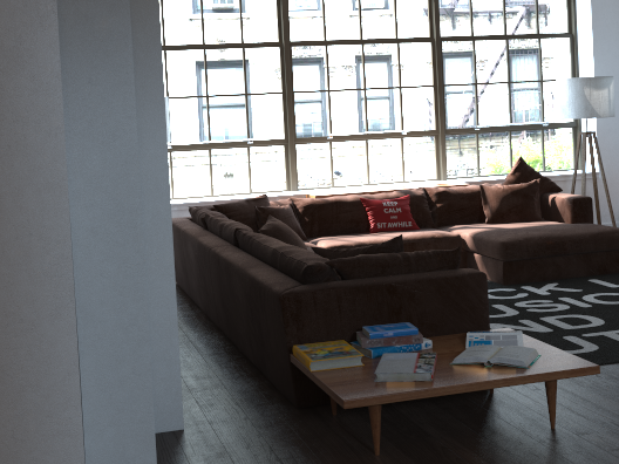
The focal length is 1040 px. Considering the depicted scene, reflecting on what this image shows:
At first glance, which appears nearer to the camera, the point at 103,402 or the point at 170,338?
the point at 103,402

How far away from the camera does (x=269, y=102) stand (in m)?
9.94

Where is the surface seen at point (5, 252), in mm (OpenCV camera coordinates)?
(-738, 48, 2565)

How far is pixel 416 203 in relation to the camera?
900 centimetres

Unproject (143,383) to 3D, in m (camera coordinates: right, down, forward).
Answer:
(-0.62, 0.56, 3.98)

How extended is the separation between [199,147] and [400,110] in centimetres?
204

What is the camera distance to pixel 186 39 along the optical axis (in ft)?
31.9

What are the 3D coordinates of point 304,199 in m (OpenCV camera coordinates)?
(-0.04, -0.28, 8.84)

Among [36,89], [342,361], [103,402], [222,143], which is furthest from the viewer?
[222,143]

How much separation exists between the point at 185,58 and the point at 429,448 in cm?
622

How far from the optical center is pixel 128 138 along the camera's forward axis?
387cm

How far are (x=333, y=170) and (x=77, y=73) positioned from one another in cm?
649

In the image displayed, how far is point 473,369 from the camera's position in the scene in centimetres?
434

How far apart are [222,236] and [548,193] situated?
332 centimetres

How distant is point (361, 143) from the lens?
10.3 metres

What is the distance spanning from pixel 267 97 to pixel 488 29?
243 centimetres

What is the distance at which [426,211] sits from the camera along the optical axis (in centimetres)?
898

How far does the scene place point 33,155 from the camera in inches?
101

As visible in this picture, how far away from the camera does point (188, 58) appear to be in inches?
382

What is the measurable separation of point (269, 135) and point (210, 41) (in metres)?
1.05

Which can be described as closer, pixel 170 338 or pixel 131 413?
pixel 131 413

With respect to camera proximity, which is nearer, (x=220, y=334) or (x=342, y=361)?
(x=342, y=361)

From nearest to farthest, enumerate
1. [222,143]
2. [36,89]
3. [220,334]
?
1. [36,89]
2. [220,334]
3. [222,143]
